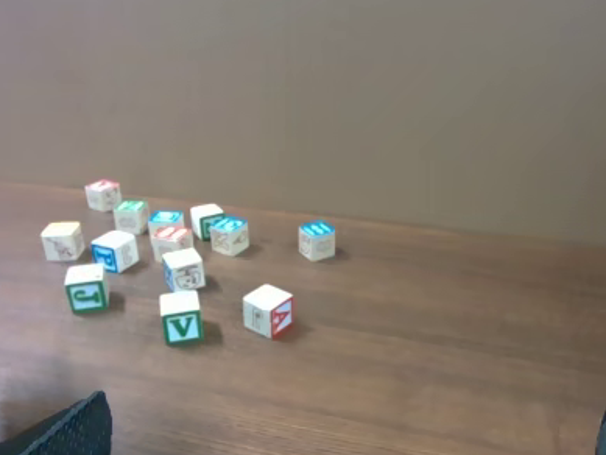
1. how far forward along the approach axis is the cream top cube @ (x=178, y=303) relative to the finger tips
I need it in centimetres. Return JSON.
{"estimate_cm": 26.8}
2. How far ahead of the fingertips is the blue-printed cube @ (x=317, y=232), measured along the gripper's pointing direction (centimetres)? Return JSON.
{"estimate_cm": 40.8}
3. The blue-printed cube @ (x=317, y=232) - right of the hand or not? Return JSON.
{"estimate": false}
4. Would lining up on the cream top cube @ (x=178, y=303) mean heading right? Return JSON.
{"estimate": false}
